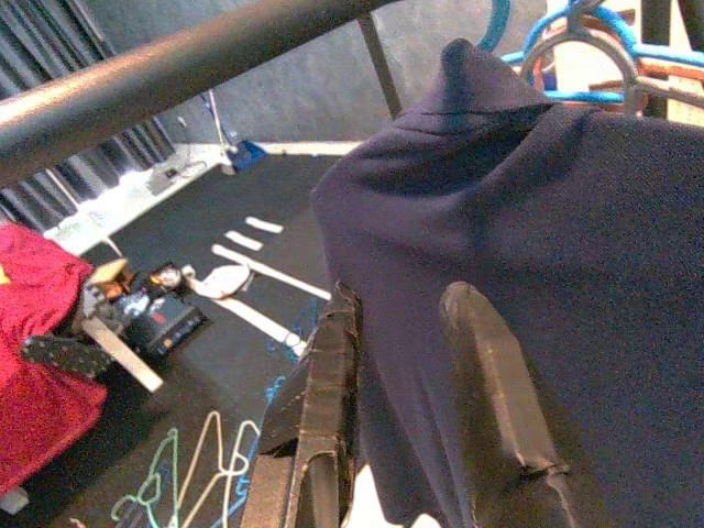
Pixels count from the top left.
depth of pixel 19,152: 11.5 cm
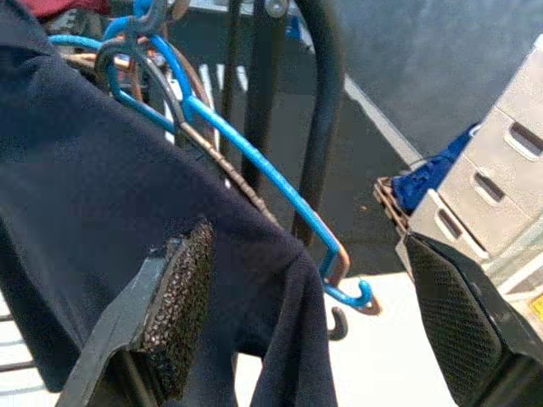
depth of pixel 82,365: 6.6 cm
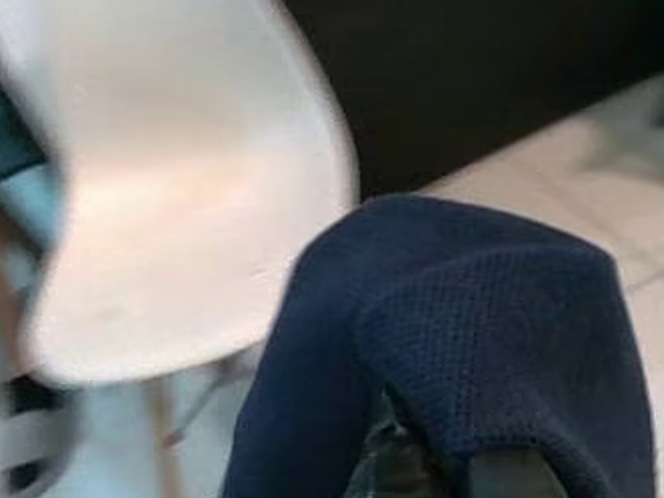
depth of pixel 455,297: 8.9 cm
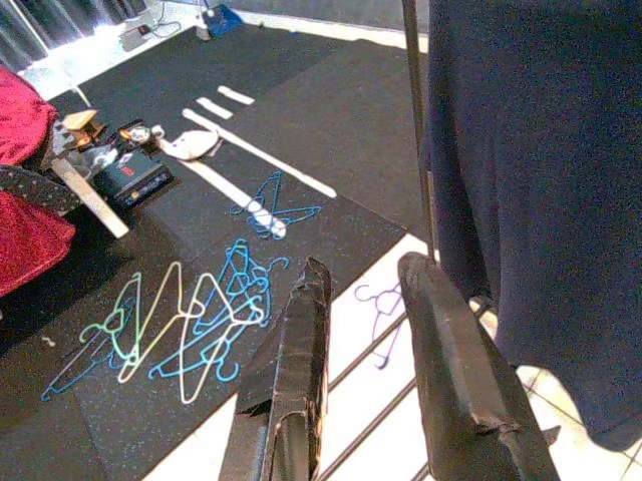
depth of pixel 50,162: 101.4 cm
